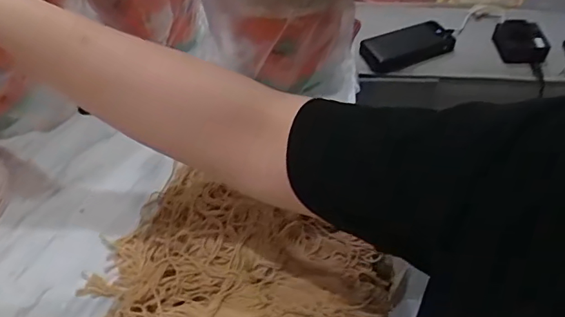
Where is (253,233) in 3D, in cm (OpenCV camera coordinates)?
(-2.7, 7.1, 48.4)

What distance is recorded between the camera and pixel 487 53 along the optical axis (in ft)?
2.862

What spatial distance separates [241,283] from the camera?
0.456m

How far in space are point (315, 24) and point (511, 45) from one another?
417 millimetres

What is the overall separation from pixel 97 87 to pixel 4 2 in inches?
3.16

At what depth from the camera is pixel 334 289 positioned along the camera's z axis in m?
0.465

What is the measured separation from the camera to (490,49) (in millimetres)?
875

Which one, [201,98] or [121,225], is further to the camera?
[121,225]

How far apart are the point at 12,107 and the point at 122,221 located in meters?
0.218

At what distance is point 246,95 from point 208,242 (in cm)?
16.3

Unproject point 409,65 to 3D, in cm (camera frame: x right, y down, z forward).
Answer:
(21.1, -15.5, 85.1)

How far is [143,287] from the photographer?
445 mm

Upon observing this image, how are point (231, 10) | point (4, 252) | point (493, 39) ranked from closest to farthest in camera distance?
point (4, 252) → point (231, 10) → point (493, 39)

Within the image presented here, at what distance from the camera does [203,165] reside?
1.322ft

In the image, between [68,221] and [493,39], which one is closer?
[68,221]

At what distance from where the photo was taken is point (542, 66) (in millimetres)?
844

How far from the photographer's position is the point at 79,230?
55.1 cm

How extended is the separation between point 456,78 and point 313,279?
51.1 centimetres

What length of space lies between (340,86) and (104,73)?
0.388 m

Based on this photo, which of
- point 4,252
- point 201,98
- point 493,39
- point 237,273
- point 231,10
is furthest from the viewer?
point 493,39

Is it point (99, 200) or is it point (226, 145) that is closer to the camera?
point (226, 145)

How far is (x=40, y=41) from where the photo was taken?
357mm

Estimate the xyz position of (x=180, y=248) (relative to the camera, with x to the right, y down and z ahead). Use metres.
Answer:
(-0.097, 0.085, 0.485)
